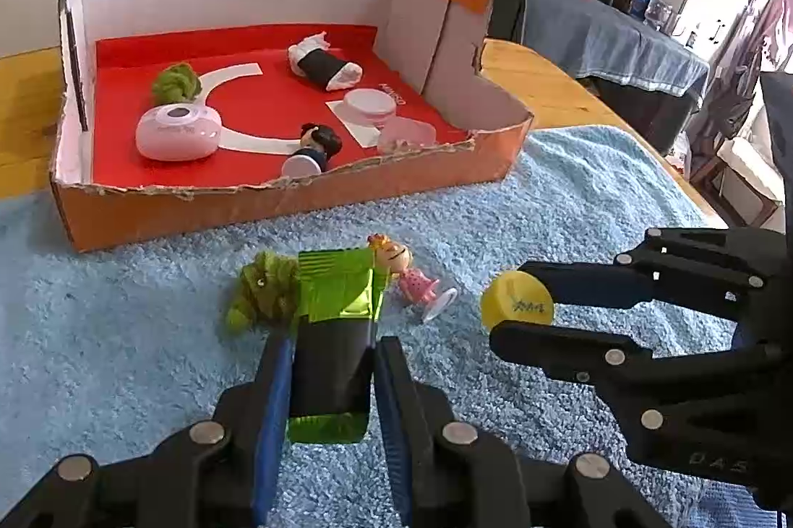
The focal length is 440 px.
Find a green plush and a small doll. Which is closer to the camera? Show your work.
Green plush: pixel (176, 87), depth ≈ 27.8 cm
Small doll: pixel (417, 285), depth ≈ 20.8 cm
Compare the depths: 20.8 < 27.8
Answer: small doll
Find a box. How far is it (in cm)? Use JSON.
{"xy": [148, 1], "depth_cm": 29.8}
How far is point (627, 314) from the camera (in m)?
0.229
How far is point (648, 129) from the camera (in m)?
1.411
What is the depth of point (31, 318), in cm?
16.8
